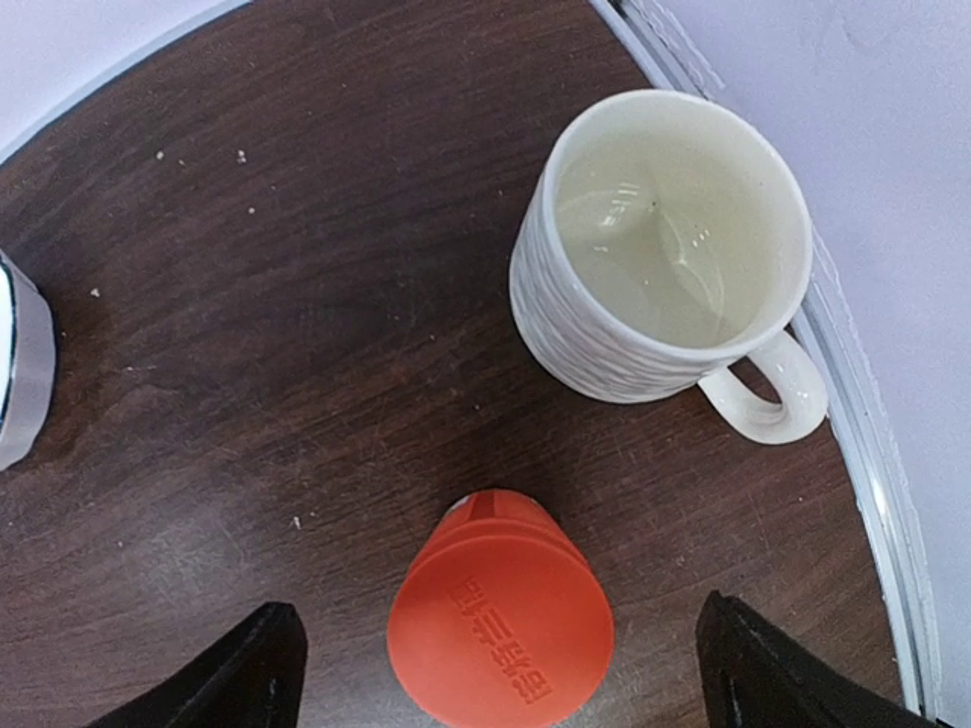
Q1. Would a leftward swipe starting at the orange bottle at (501, 622), as seen by the camera, head toward the mug?
[A] no
[B] yes
A1. A

Q2. Looking through the camera, which side of the mug does the orange bottle at (501, 622) sit on, left or right?
[A] right
[B] left
A2. B

Q3. If the items were listed from top to bottom as they appear in the image, would the orange bottle at (501, 622) come after the mug?
[A] yes
[B] no
A3. A

Q4. Imagine walking toward the camera from a point far beyond both objects along its line of sight. Which would you reach first, the mug or the orange bottle at (501, 622)?
[A] the orange bottle
[B] the mug
A4. B

